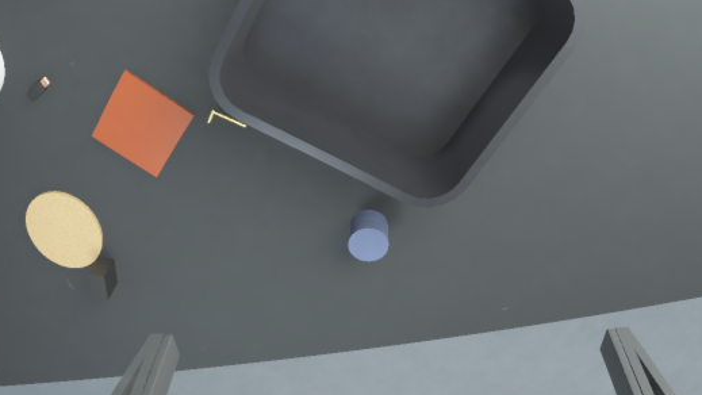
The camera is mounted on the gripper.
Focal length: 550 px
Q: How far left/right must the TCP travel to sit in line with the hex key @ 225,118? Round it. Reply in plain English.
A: 14 centimetres to the left, approximately.
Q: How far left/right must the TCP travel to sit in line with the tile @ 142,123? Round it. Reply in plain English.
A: 22 centimetres to the left, approximately.
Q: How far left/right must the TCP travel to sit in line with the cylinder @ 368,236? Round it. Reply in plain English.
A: 2 centimetres to the left, approximately.
